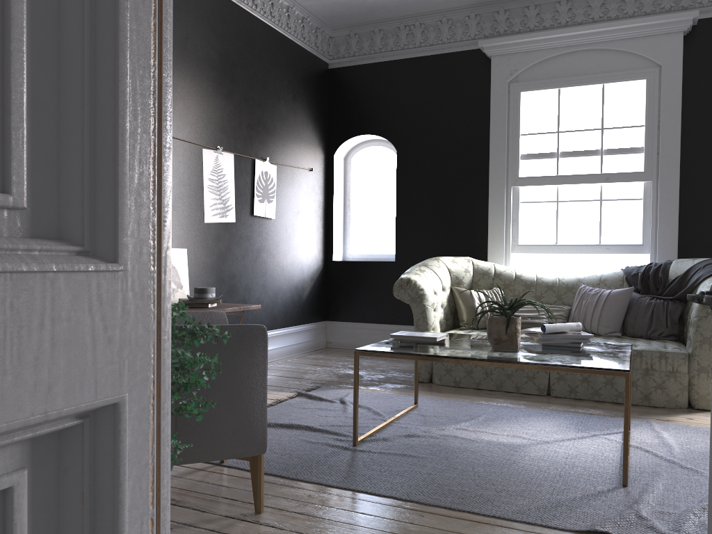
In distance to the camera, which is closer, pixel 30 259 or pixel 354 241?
pixel 30 259

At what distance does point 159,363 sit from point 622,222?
622cm

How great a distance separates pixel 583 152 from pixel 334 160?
2924 mm

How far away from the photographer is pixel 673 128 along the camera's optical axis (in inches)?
235

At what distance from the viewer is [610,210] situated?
20.7ft

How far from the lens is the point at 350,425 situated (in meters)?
3.96

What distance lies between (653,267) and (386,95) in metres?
3.59

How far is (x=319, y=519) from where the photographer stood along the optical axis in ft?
8.34

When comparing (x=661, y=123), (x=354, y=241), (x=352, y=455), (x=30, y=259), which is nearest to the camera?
(x=30, y=259)

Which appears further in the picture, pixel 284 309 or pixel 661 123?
pixel 284 309

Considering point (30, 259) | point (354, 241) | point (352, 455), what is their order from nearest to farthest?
1. point (30, 259)
2. point (352, 455)
3. point (354, 241)

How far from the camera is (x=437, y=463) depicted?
3.25m

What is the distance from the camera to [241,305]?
15.9ft

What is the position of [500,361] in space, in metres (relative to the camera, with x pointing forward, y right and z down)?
(3.18, 0.75, 0.43)

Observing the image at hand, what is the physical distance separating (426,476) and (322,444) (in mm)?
744

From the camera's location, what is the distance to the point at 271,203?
651 centimetres

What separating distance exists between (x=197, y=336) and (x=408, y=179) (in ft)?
18.4

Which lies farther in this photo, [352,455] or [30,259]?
[352,455]

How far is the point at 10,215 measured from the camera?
26.6 inches

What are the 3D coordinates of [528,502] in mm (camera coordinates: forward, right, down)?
(2735, 767, 990)

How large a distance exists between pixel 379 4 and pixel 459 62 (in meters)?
1.09

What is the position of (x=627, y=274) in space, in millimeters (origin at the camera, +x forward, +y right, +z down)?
(5669, 2497, -46)

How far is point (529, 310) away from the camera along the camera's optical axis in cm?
563
